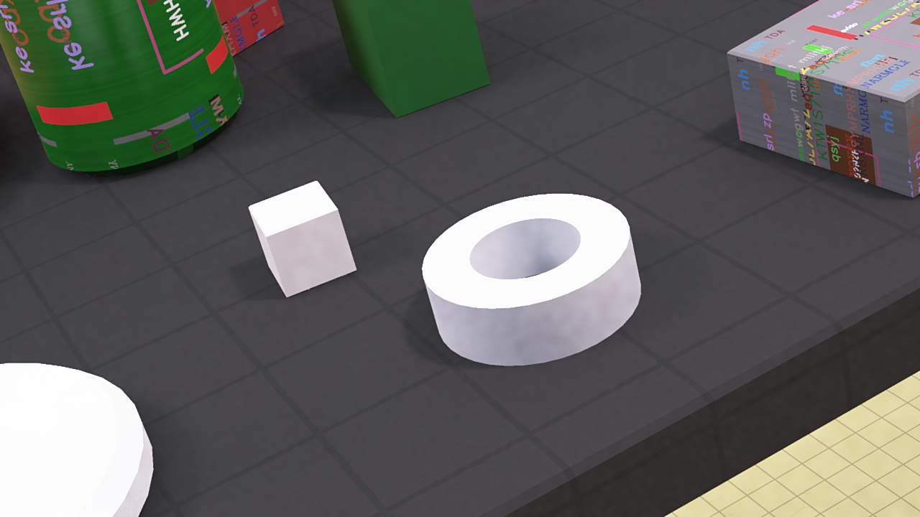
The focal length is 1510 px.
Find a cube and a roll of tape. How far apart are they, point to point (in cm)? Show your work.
Cube: pixel (302, 238), depth ≈ 46.0 cm
Roll of tape: pixel (540, 302), depth ≈ 39.7 cm
Gap across the image ≈ 7.1 cm
Depth gap = 46.0 − 39.7 = 6.3 cm
Distance = √(gap across the image² + depth gap²) = √(7.1² + 6.3²) = 9.5 cm
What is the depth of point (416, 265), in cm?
46.6
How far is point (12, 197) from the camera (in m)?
0.58
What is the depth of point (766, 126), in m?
0.47
